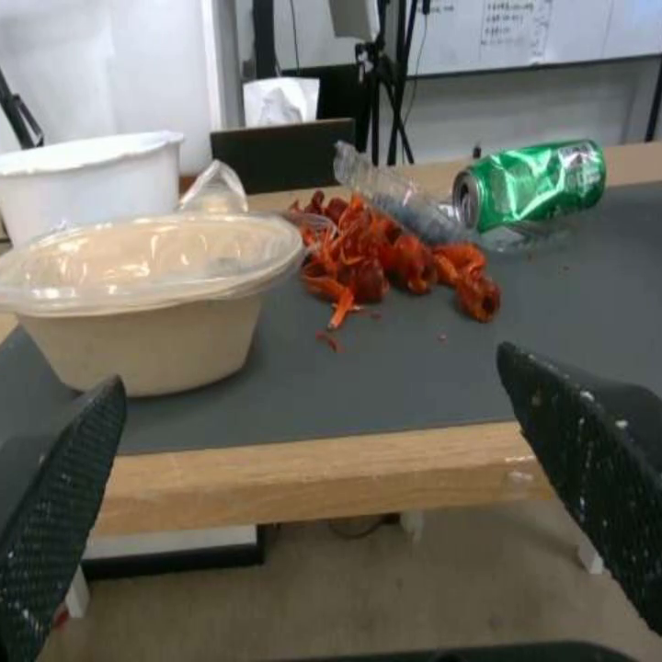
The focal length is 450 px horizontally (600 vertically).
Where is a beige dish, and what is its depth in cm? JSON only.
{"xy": [142, 313], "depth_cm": 24.5}
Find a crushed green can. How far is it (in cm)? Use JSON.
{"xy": [532, 182], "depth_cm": 45.9}
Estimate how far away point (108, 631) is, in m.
1.065
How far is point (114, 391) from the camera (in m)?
0.112
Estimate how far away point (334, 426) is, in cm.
25.9
